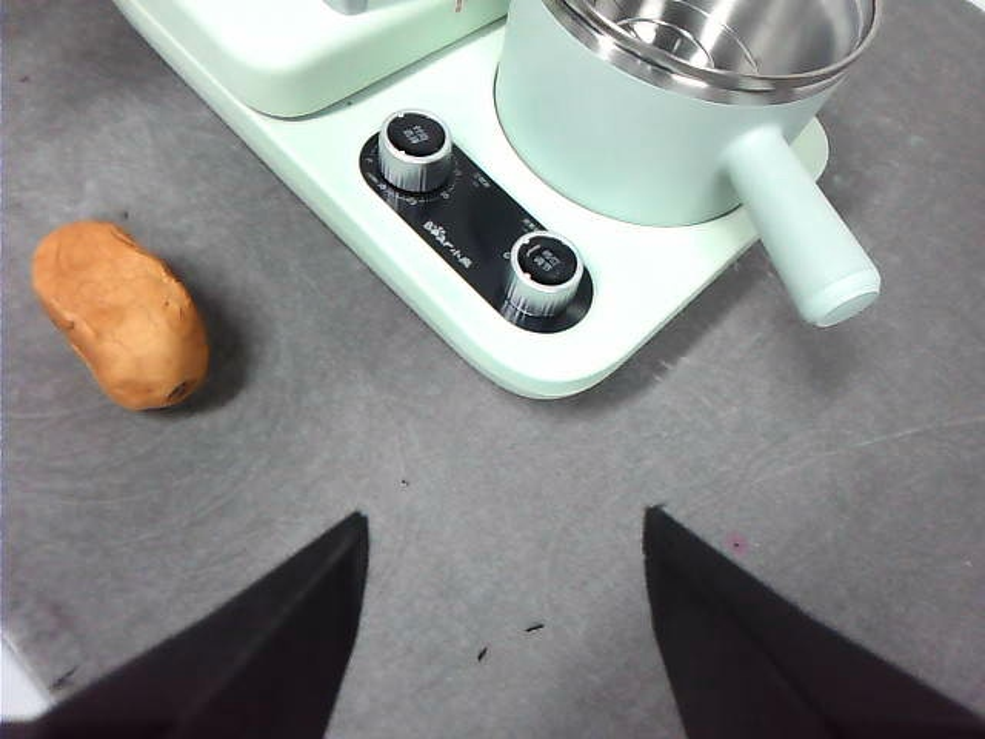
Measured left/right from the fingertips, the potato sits 16.3 centimetres to the left.
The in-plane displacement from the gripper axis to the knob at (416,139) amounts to 4.0 centimetres to the left and 5.4 centimetres up.
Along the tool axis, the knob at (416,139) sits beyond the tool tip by 22.7 centimetres.
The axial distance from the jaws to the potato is 17.5 centimetres.
